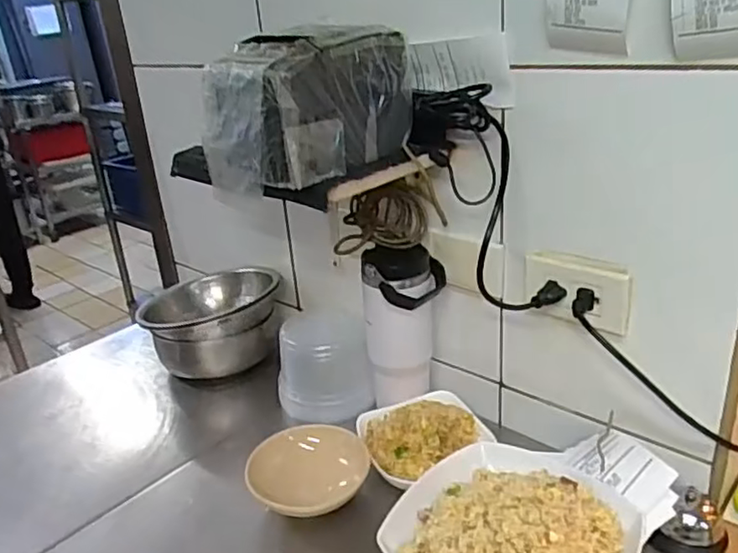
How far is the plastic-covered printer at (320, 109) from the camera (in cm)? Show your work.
Edges: (202, 109), (411, 109)
Actual span ≈ 22.2 cm
Span in the image = 411 − 202 = 209 px
Focal length ≈ 630 px
Depth = focal length × actual span ÷ span in the image = 630 × 22.2 ÷ 209 = 66.9 cm
